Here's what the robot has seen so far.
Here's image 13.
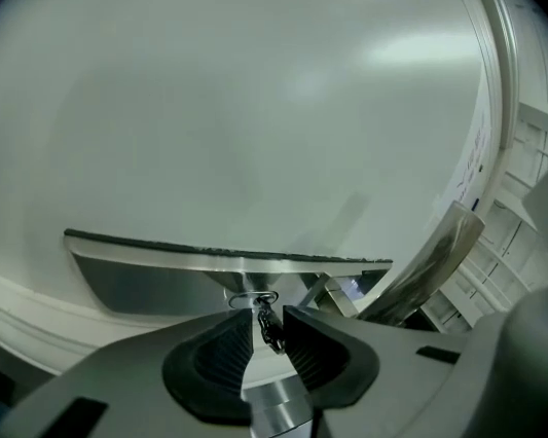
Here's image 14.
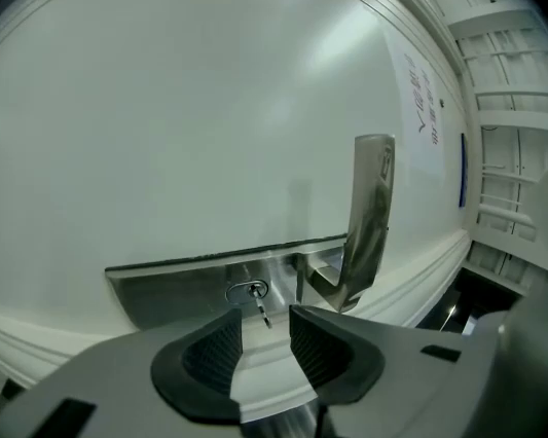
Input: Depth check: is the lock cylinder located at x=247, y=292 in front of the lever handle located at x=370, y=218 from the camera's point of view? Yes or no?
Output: No
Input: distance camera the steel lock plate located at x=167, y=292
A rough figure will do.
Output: Close to 10 centimeters.
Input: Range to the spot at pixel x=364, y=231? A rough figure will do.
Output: 9 centimeters, roughly.
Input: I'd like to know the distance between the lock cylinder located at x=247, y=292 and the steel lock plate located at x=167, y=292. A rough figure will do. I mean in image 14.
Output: Around 7 centimeters, point to point.
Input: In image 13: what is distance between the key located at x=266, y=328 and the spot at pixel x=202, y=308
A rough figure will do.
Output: Just about 5 centimeters.
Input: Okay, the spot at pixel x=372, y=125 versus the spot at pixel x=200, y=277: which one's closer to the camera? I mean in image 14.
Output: The spot at pixel x=200, y=277, by the look of it.
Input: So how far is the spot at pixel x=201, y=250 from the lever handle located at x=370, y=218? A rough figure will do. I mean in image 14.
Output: Around 12 centimeters.
